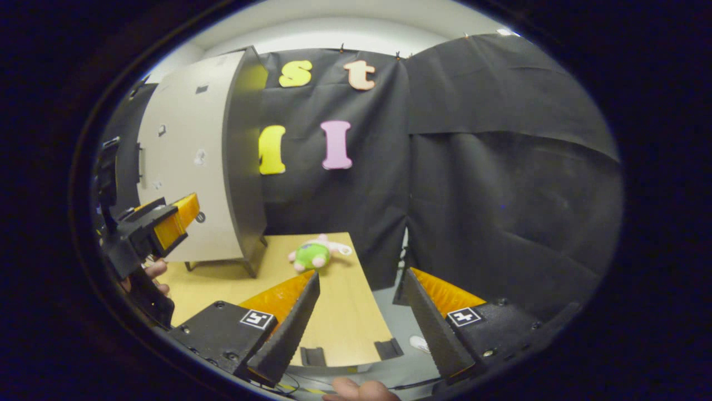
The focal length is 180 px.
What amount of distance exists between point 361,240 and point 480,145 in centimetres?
94.7

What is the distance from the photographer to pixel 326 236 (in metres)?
0.87

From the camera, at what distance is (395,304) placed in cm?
118.0

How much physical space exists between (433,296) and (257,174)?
81.3 cm

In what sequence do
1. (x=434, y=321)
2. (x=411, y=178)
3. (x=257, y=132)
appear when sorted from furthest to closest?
1. (x=411, y=178)
2. (x=257, y=132)
3. (x=434, y=321)

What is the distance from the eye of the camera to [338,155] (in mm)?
978

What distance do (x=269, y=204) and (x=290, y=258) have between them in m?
0.45

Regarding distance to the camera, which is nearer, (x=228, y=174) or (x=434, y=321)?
(x=434, y=321)

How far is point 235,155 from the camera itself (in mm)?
457

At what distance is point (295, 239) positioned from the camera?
871 mm

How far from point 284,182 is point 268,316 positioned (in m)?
0.98

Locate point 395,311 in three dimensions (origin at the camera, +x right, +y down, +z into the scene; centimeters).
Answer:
(29.2, 91.7, 110.6)

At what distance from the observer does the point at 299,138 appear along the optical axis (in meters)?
0.91

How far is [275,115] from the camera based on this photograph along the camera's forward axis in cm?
82.6

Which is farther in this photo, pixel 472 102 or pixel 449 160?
pixel 449 160

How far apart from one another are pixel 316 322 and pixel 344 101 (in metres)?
1.20

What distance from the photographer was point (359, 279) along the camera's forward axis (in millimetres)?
609

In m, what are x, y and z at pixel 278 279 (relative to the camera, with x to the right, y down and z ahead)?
(-0.301, 0.324, 0.585)

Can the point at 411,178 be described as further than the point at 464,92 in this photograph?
Yes

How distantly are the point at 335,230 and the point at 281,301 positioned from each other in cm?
104.0

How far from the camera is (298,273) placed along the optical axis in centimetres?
62.6

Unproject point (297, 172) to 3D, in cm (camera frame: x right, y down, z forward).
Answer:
(-33.5, -20.8, 95.3)

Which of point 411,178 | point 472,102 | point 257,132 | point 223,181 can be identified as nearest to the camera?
point 223,181
